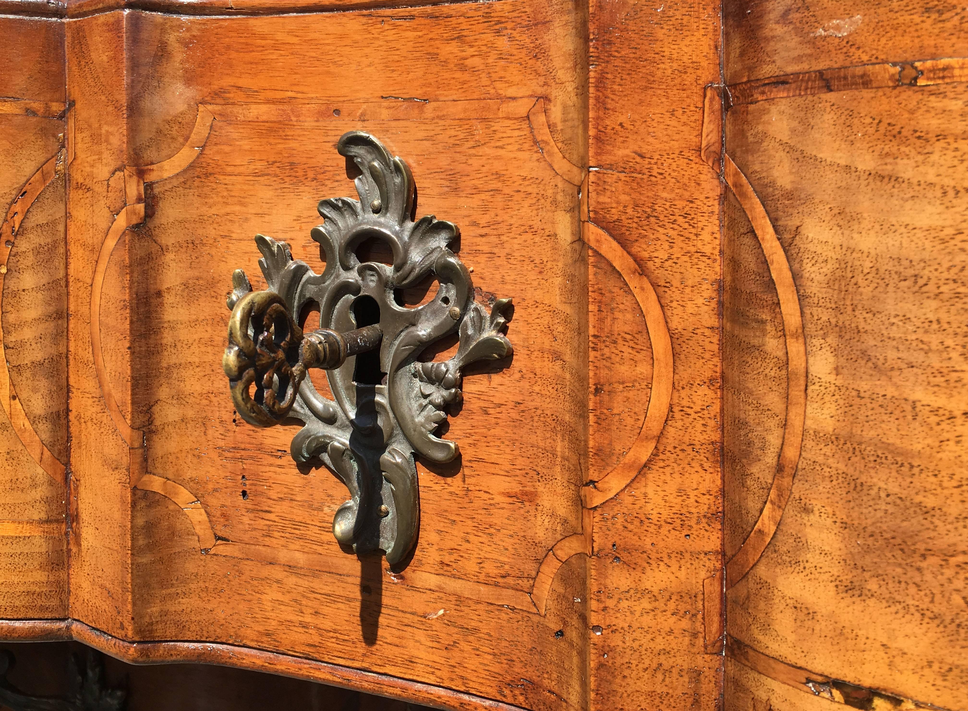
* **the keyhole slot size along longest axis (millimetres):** 25
